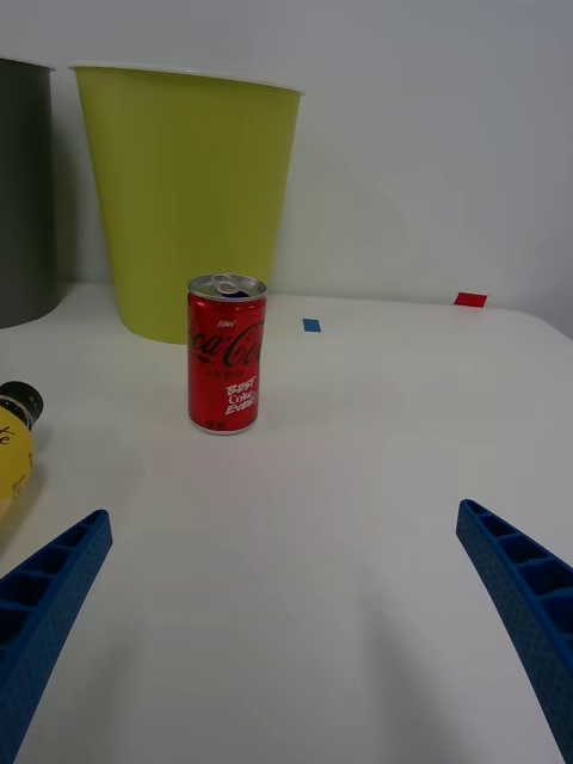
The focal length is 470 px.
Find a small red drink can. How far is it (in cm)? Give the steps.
Position in the image: (226, 355)
Edges: (226, 275), (226, 433)
Size in the image = 433 − 275 = 158 px
Real size ≈ 11.1 cm
Depth = focal length × real size ÷ size in the image = 470 × 11.1 ÷ 158 = 33.0 cm
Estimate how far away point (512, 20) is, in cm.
48.7
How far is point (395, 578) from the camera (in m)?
0.244
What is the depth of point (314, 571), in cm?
24.4
